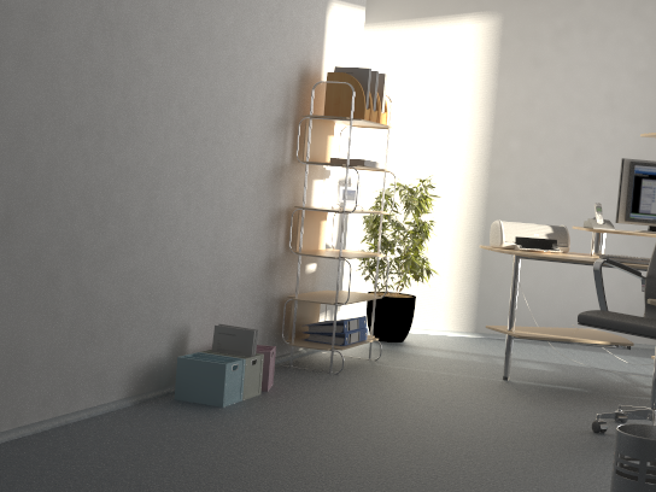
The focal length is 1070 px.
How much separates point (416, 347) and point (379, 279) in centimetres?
84

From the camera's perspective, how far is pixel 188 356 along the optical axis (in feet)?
16.0

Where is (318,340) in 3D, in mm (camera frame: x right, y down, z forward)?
(-48, 527, 5973)

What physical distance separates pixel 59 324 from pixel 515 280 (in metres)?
2.71

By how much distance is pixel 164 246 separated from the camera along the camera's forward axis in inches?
190

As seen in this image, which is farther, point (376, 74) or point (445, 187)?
point (445, 187)

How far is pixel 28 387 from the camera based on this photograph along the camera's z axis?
13.3ft

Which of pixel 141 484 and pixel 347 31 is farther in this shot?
pixel 347 31

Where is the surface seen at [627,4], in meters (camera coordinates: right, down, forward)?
(2.17, -1.75, 7.62)

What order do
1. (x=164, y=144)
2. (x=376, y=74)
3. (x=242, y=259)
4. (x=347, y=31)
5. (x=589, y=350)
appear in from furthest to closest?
(x=589, y=350)
(x=347, y=31)
(x=376, y=74)
(x=242, y=259)
(x=164, y=144)

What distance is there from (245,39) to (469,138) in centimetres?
270

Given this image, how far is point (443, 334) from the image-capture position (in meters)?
7.66

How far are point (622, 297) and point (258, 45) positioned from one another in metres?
3.68

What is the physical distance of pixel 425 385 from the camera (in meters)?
5.64

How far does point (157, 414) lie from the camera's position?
454 centimetres

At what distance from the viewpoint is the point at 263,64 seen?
5.53m

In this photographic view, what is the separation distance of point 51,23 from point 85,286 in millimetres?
1033

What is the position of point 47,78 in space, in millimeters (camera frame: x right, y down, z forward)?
(-1022, -611, 3990)

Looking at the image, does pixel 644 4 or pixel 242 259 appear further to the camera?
pixel 644 4

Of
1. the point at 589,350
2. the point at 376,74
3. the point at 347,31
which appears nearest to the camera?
the point at 376,74

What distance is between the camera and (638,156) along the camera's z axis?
25.2 ft

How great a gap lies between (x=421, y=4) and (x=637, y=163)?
7.28 ft

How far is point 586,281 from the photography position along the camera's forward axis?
773 centimetres
